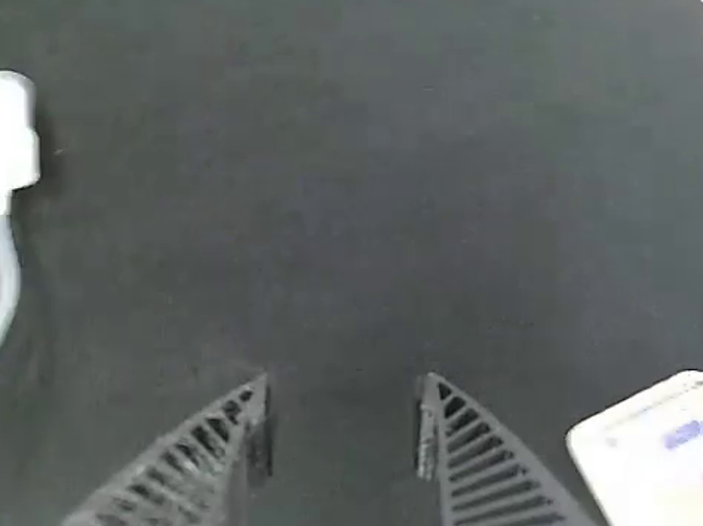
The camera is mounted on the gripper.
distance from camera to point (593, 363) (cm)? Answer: 26.8 cm
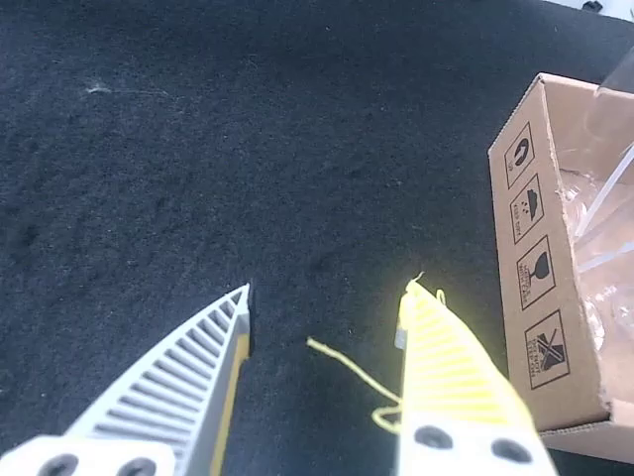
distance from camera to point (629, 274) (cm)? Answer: 21.3 cm
